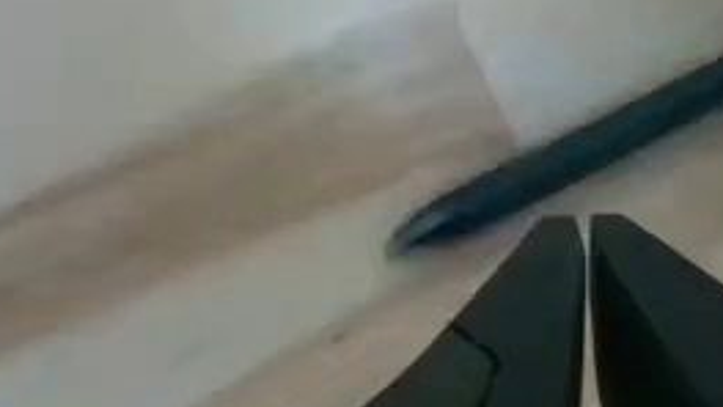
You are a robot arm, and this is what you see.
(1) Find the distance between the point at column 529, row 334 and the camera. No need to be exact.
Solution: approx. 0.07 metres
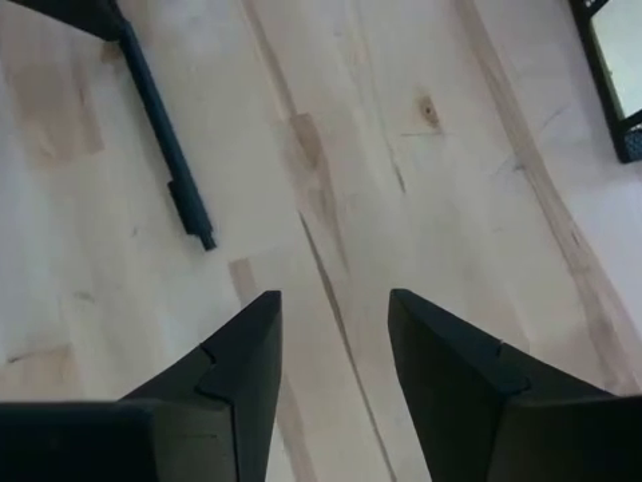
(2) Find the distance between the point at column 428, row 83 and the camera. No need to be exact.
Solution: approx. 0.24 metres
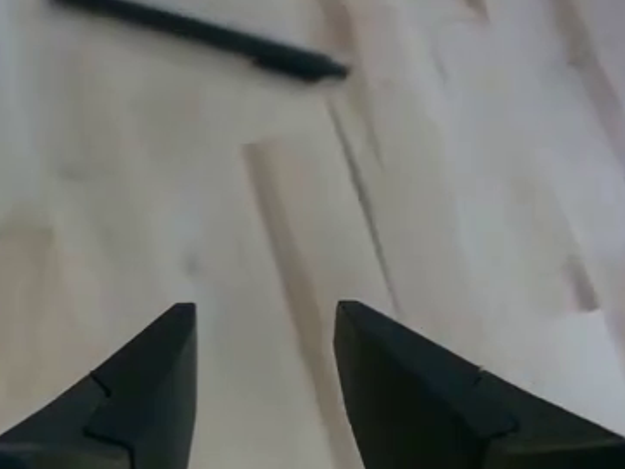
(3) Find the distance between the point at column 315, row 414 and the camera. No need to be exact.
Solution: approx. 0.23 metres
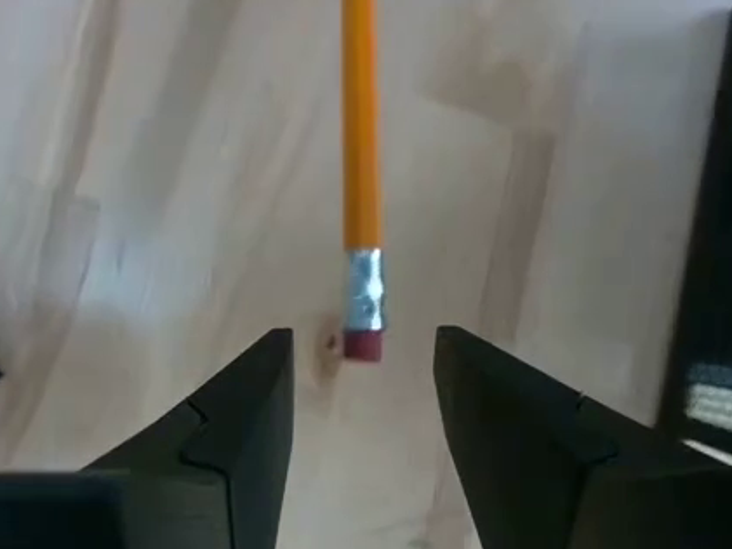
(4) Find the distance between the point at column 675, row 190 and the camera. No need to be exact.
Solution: approx. 0.17 metres
